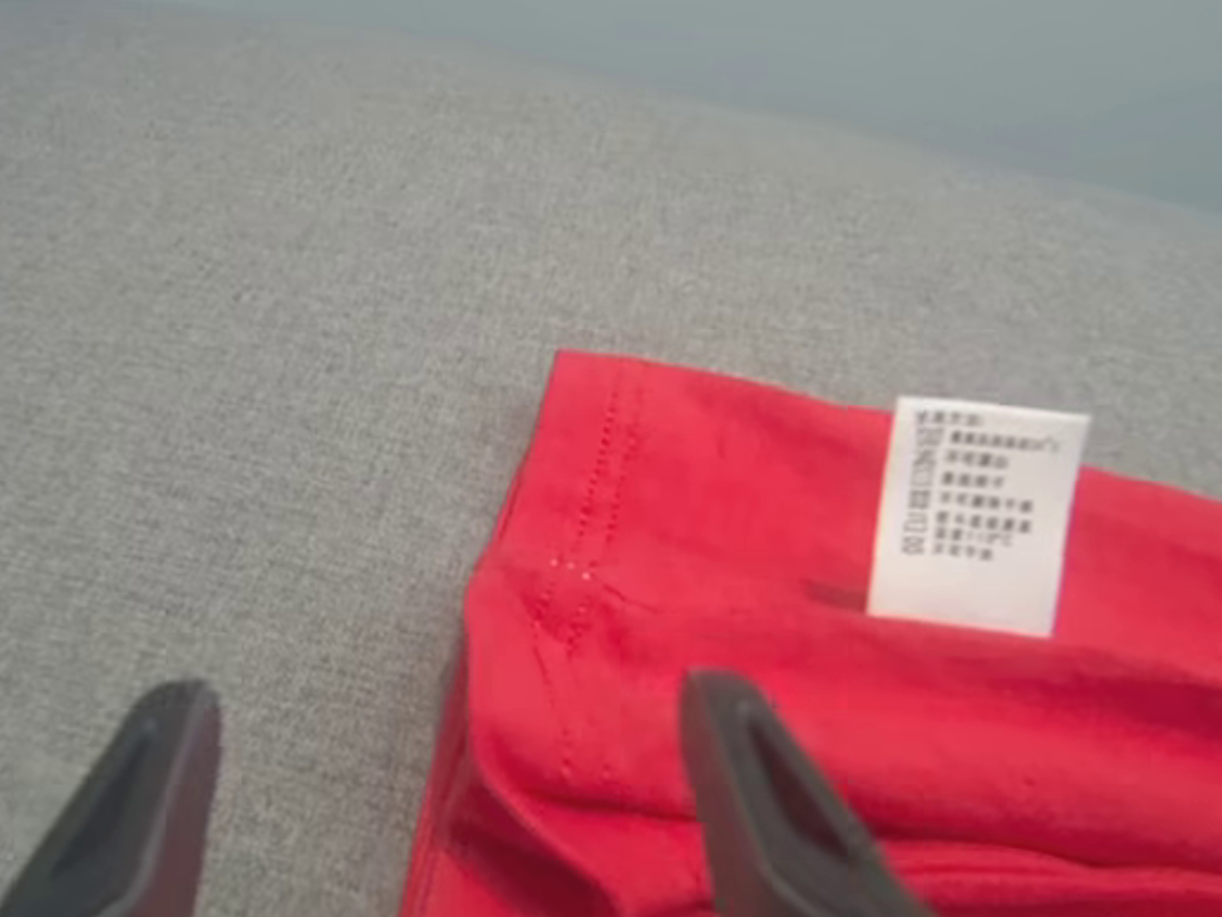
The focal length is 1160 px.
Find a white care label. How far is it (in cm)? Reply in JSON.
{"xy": [979, 484], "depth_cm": 17.0}
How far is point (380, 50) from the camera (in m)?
0.379
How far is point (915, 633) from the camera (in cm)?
17.5
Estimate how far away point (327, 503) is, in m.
0.206
